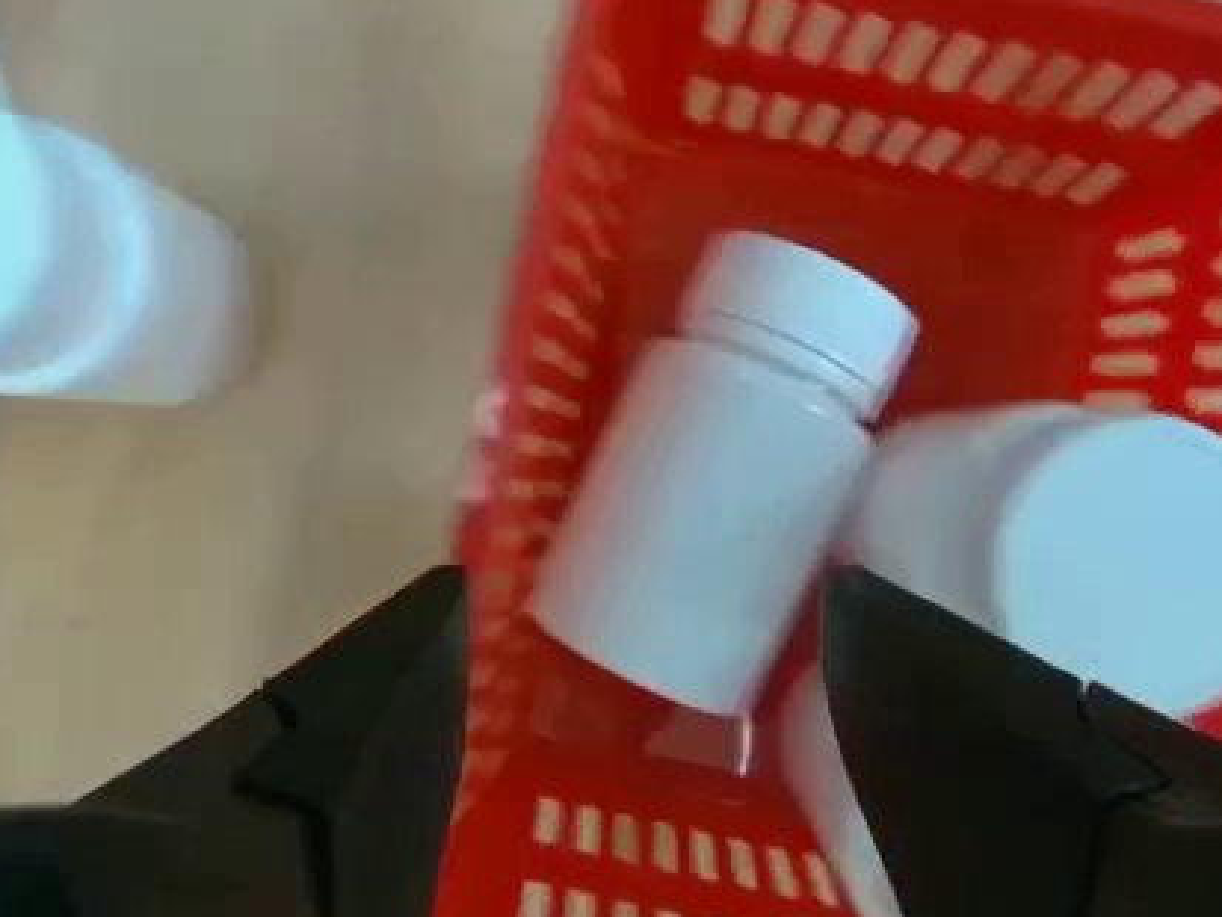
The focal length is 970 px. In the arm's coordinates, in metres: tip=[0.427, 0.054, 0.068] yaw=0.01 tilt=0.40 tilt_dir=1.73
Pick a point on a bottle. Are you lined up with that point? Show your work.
Bottle: pixel (735, 445)
Going straight down, the gripper lands at: (660, 582)
Offset right in the image ≈ 0.011 m
Offset up in the image ≈ 0.021 m
Image right, in the arm's axes = (cos(yaw), sin(yaw)) = (cos(0.01), sin(0.01)) = (1.000, 0.010)
Image up, in the arm's axes = (-sin(yaw), cos(yaw)) = (-0.010, 1.000)
Move = offset right · image right + offset up · image up = 0.011 · (1.000, 0.010) + 0.021 · (-0.010, 1.000) = (0.011, 0.021) m
New position = tip + move = (0.427, 0.054) + (0.011, 0.021) = (0.438, 0.075) m
Distance to move = √(0.011² + 0.021²) = 0.024 m
Lined up (within 0.02 m)? 0.024 ≥ 0.02, so no
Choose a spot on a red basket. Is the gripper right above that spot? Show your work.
Red basket: pixel (1102, 158)
Going straight down, the gripper lands at: (660, 582)
Offset right in the image ≈ 0.075 m
Offset up in the image ≈ 0.069 m
Image right, in the arm's axes = (cos(yaw), sin(yaw)) = (cos(0.01), sin(0.01)) = (1.000, 0.010)
Image up, in the arm's axes = (-sin(yaw), cos(yaw)) = (-0.010, 1.000)
Move = offset right · image right + offset up · image up = 0.075 · (1.000, 0.010) + 0.069 · (-0.010, 1.000) = (0.074, 0.070) m
New position = tip + move = (0.427, 0.054) + (0.074, 0.070) = (0.501, 0.124) m
Distance to move = √(0.074² + 0.070²) = 0.102 m
Lined up (within 0.02 m)? 0.102 ≥ 0.02, so no
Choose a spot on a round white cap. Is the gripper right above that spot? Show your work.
Round white cap: pixel (806, 309)
Going straight down, the gripper lands at: (660, 582)
Offset right in the image ≈ 0.021 m
Offset up in the image ≈ 0.041 m
Image right, in the arm's axes = (cos(yaw), sin(yaw)) = (cos(0.01), sin(0.01)) = (1.000, 0.010)
Image up, in the arm's axes = (-sin(yaw), cos(yaw)) = (-0.010, 1.000)
Move = offset right · image right + offset up · image up = 0.021 · (1.000, 0.010) + 0.041 · (-0.010, 1.000) = (0.021, 0.041) m
New position = tip + move = (0.427, 0.054) + (0.021, 0.041) = (0.448, 0.095) m
Distance to move = √(0.021² + 0.041²) = 0.046 m
Lined up (within 0.02 m)? 0.046 ≥ 0.02, so no
